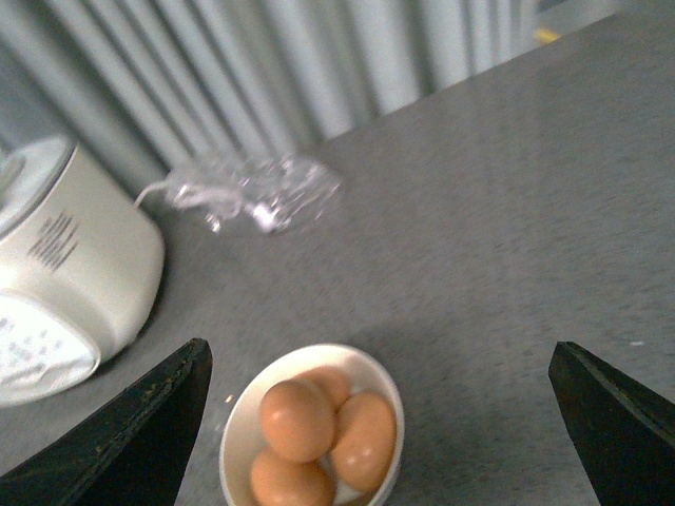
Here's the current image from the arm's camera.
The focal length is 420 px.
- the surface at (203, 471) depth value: 31cm
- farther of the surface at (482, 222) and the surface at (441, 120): the surface at (441, 120)
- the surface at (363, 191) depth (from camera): 48cm
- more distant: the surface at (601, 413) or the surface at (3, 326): the surface at (3, 326)
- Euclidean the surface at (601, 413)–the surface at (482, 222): 32cm
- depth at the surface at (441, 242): 38cm
